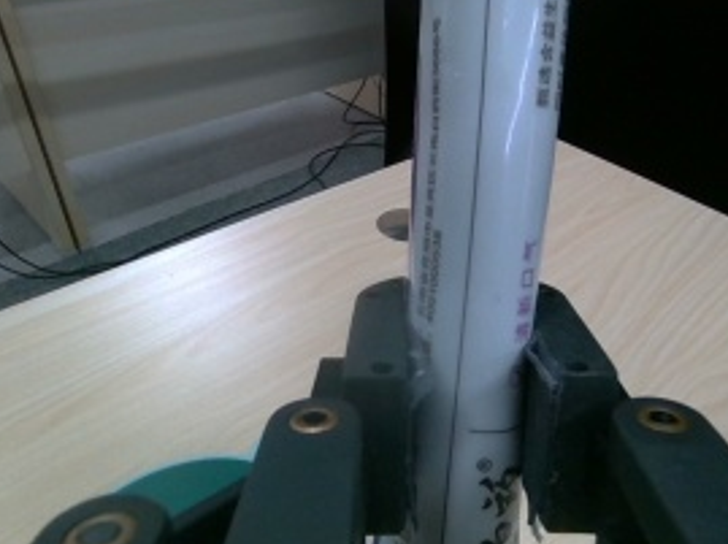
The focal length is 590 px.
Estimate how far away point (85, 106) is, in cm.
132.7
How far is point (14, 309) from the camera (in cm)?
38.3
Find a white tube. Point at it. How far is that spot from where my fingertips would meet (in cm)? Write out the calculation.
Where the fingertips would meet: pixel (450, 328), depth ≈ 11.4 cm
White tube: pixel (493, 6), depth ≈ 7.2 cm
Ahead = object depth − fingertip depth = 7.2 − 11.4 = -4.2 cm
Right of the fingertips ≈ 0.2 cm
Down from the fingertips ≈ -4.2 cm
Distance = √(ahead² + right² + down²) = √((-4.2)² + 0.2² + (-4.2)²) = 5.9 cm
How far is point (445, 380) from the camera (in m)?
0.08
